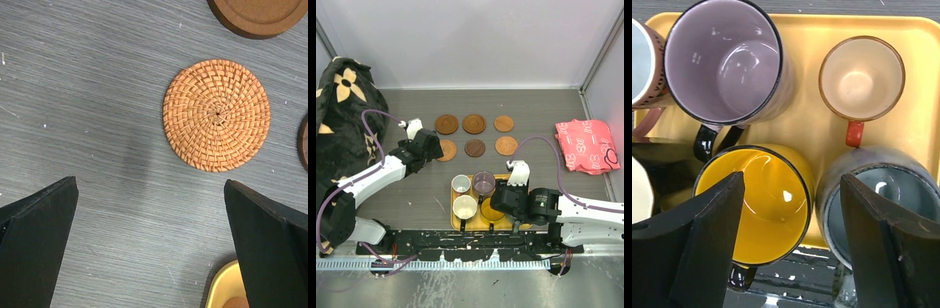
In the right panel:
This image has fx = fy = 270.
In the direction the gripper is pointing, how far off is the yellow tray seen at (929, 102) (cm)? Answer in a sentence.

Ignoring sideways offset, the yellow tray seen at (929, 102) is ahead of the fingertips along the gripper's axis by 10.8 centimetres.

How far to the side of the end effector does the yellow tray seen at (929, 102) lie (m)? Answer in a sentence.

The side-to-side move that centers the gripper on the yellow tray seen at (929, 102) is 0.126 metres to the right.

